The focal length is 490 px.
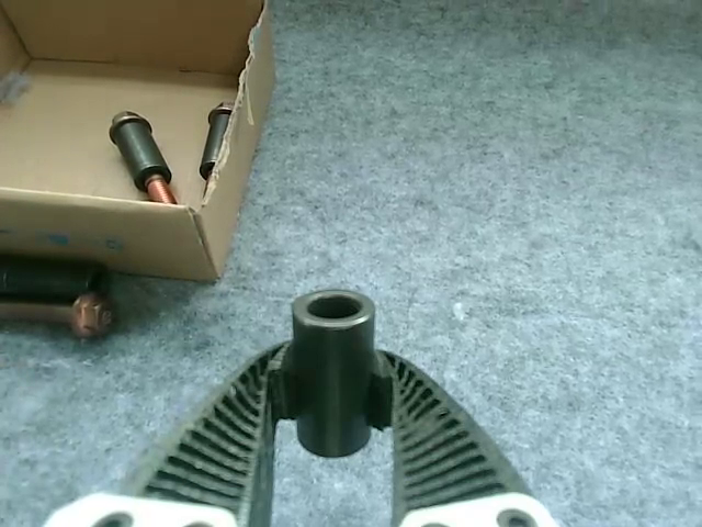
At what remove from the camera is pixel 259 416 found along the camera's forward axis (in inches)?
3.68

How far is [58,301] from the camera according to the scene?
20.6cm

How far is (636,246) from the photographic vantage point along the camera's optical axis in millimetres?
245

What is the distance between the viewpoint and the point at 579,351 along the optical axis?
0.213 m

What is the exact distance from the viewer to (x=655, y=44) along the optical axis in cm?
33.9

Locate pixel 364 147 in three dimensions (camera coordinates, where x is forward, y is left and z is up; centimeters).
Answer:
(27.6, 0.0, 6.5)

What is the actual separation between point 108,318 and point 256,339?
0.062 m

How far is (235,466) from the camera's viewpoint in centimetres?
8.2

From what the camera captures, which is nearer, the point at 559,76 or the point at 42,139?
the point at 42,139

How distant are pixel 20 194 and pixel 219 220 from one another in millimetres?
72

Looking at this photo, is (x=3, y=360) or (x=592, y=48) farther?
(x=592, y=48)

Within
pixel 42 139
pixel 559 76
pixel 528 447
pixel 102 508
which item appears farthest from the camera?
pixel 559 76

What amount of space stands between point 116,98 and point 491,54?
0.766 ft

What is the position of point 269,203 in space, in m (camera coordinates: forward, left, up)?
(0.252, 0.048, 0.031)

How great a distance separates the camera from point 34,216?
190 millimetres

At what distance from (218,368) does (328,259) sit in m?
0.069

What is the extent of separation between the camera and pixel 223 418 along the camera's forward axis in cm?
9.2
